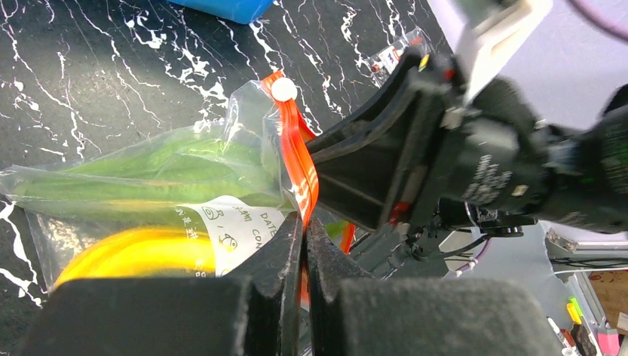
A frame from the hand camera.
<question>Work out how far the surface at (320, 31) is from the surface at (179, 38).</question>
<answer>About 209 millimetres.</answer>
<question>Quick one: depth of the surface at (424, 155)?</question>
<answer>The surface at (424, 155) sits about 173 millimetres away.</answer>
<question>Can you estimate how far the surface at (26, 23) is from the surface at (513, 224)?</question>
<answer>Close to 581 millimetres.</answer>
<question>Which of these two is further from the camera: the surface at (41, 229), the surface at (320, 31)?</question>
<answer>Farther: the surface at (320, 31)</answer>
<question>Depth reading at the surface at (513, 224)?</question>
<answer>421 millimetres.</answer>
<question>Let me know whether the surface at (26, 23) is farther from the camera than 600 millimetres. Return a boolean.</question>
<answer>false</answer>
<question>which one is more distant the surface at (591, 138) or the surface at (179, 38)</question>
<answer>My answer is the surface at (179, 38).</answer>
<question>How far do you reckon the surface at (424, 155) is from the surface at (41, 229)?</question>
<answer>Straight line: 319 millimetres.</answer>
